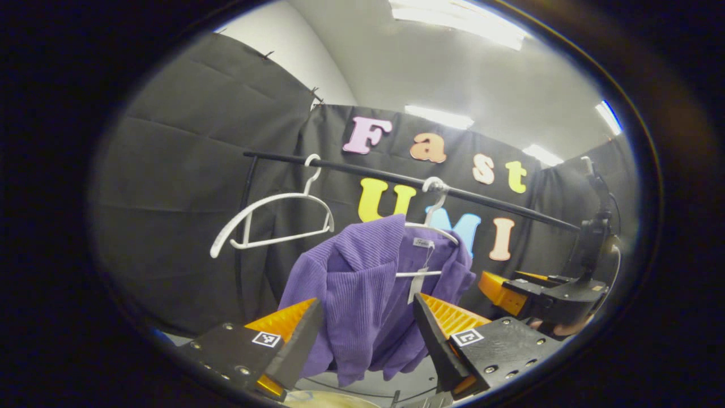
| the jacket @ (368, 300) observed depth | 216 mm |
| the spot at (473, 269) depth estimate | 951 mm |
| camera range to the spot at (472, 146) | 1139 mm |
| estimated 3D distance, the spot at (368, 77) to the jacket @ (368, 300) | 3370 mm |
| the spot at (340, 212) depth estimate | 1137 mm |
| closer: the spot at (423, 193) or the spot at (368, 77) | the spot at (423, 193) |
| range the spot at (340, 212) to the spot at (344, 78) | 2772 mm |
